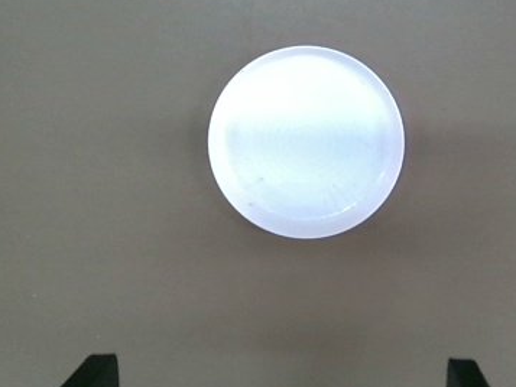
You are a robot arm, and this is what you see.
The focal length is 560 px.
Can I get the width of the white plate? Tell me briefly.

It's about 7.3 inches across.

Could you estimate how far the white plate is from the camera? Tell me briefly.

Somewhere near 21.3 inches.

